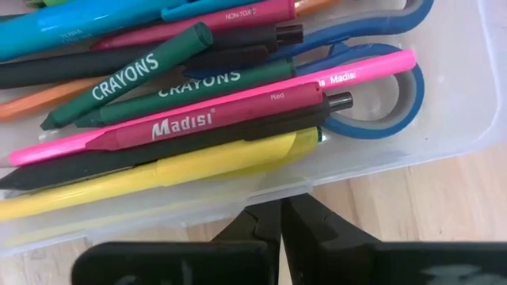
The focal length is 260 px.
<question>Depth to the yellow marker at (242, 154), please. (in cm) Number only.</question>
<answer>8.3</answer>
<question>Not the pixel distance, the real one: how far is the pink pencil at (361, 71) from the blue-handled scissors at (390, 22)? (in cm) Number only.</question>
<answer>2.5</answer>
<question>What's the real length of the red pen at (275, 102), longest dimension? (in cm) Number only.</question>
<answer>8.1</answer>
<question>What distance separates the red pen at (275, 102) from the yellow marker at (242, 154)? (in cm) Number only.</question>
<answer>2.0</answer>
